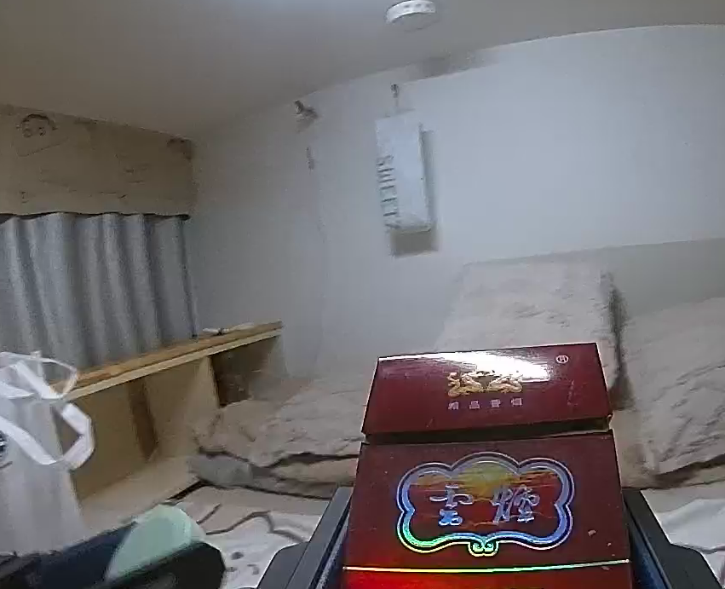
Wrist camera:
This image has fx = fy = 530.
### From the camera, how far is the spot at (x=354, y=240), in cm?
142

### What's the camera depth reading for the spot at (x=687, y=137), in cm?
106

### Range to the spot at (x=71, y=260), in cm?
121

### What's the depth to the spot at (x=246, y=549), in cm?
78

### What's the camera's distance to the spot at (x=317, y=283), in cm?
147

### I'd like the distance from the camera to the spot at (x=407, y=35). Report lengths in cm.
116

